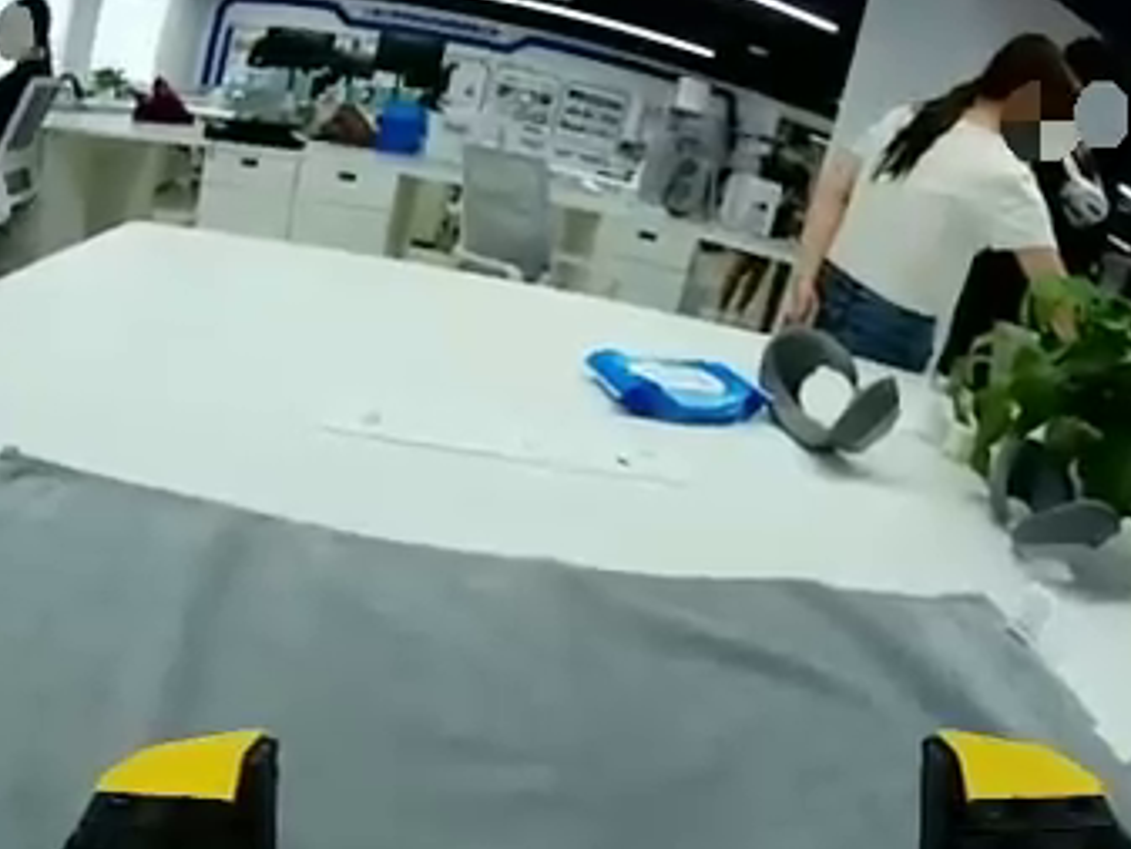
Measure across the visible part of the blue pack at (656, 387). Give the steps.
True span ≈ 18.3 cm
Opposite edges: (596, 380), (763, 400)
Span in pixels = √((763 - 596)² + (400 - 380)²) = 168 px
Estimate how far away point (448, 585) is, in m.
0.37
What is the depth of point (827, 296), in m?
1.43
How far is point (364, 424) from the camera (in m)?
0.51
